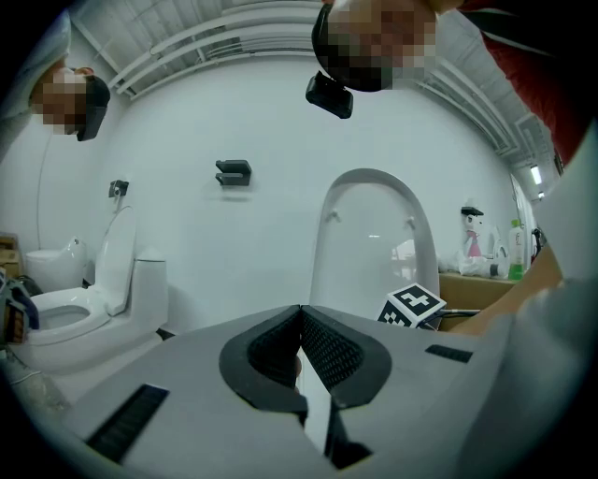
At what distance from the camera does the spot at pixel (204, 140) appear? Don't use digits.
thirty inches
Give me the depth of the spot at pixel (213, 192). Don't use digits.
twenty-eight inches
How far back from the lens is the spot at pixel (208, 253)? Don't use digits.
twenty-seven inches
